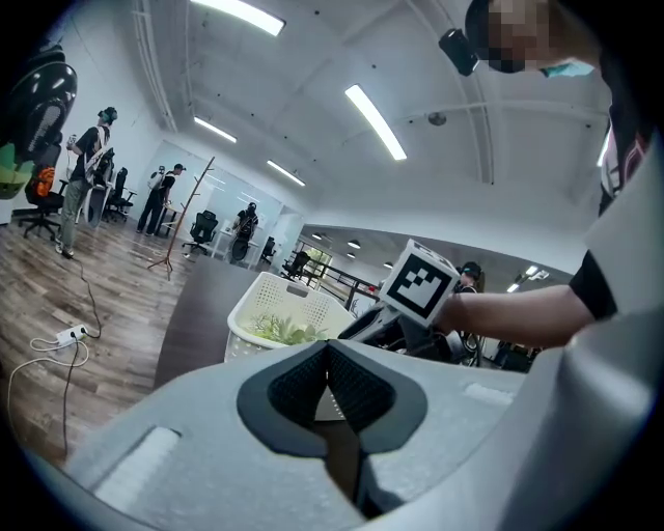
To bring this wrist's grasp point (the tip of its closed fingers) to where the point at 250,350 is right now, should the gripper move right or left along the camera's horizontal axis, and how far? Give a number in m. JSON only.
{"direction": "left", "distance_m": 0.090}

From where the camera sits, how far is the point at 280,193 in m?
4.732

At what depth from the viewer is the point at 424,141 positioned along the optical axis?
2023 millimetres

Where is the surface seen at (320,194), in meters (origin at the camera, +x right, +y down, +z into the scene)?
(-0.278, -2.576, 5.620)

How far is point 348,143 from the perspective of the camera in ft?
9.681

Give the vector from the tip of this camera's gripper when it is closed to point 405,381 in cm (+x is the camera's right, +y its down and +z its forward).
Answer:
(2.4, -0.4, -5.8)

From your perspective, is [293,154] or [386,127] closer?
[386,127]

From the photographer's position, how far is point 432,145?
201.5cm

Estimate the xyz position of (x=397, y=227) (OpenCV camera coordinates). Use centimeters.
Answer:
(141.8, -71.0, 296.8)

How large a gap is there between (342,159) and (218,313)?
4.217 m

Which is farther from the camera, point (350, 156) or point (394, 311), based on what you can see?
point (350, 156)

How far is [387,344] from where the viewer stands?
0.599 feet

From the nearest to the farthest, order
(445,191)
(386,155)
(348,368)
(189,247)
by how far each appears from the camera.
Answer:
(348,368) → (445,191) → (386,155) → (189,247)

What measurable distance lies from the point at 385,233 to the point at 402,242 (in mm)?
1143

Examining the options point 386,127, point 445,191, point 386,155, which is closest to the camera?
point 386,127

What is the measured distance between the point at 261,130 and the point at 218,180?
6.100 feet

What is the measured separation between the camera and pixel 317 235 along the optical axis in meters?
5.296

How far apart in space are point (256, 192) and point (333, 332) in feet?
16.379

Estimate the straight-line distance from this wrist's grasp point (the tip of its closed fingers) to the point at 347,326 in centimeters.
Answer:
29.5

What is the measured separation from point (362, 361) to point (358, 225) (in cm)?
391.5

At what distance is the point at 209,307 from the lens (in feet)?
1.221

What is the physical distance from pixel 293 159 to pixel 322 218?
210.0 centimetres

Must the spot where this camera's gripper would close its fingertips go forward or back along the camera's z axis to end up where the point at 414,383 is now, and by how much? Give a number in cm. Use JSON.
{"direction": "back", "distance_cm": 6.0}

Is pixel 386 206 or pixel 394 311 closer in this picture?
pixel 394 311

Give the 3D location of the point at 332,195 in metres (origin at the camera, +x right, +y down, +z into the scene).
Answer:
(0.166, -2.219, 4.924)

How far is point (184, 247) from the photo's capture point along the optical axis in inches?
121.81

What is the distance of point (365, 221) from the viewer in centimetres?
364.4
